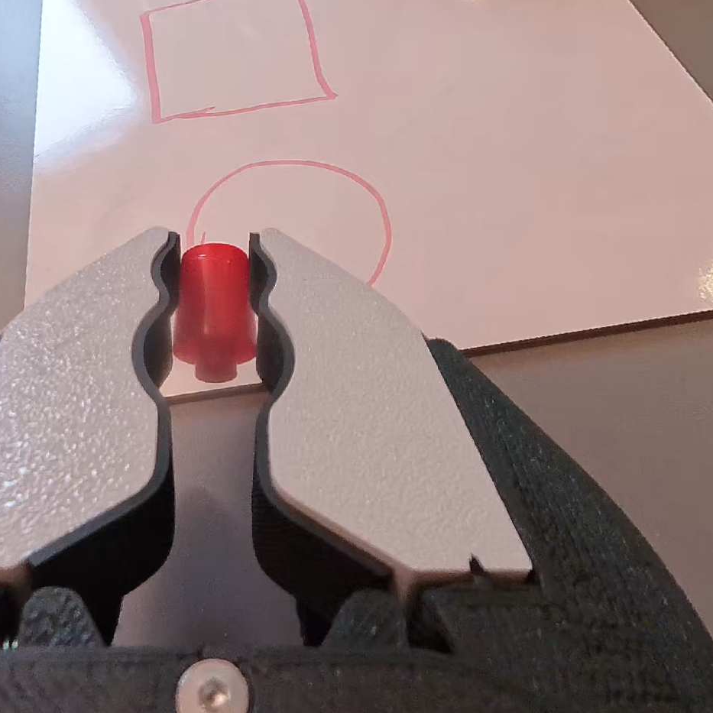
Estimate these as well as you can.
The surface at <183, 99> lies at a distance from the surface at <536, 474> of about 0.193 m.
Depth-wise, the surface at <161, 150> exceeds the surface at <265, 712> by 0.151 m.
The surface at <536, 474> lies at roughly 0.083 m from the camera.
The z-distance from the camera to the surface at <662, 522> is 0.169 m.
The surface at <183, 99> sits 0.215 m from the camera.
